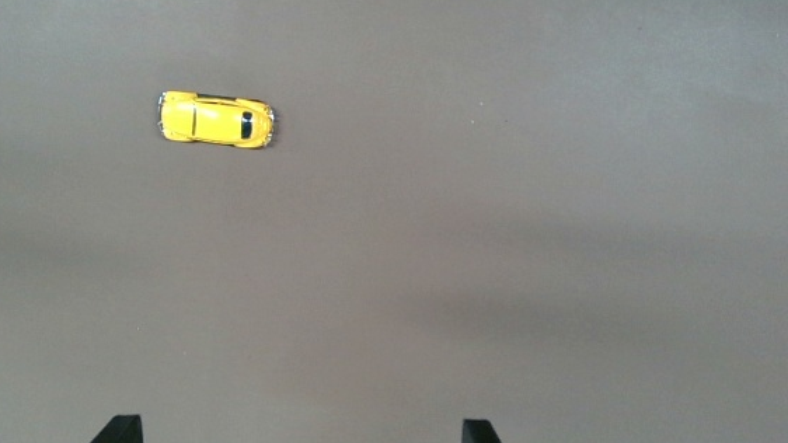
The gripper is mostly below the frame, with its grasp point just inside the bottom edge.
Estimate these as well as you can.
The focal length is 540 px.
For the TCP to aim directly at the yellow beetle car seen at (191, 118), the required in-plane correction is 129 millimetres to the left and 127 millimetres up.
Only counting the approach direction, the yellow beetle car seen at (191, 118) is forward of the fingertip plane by 366 millimetres.
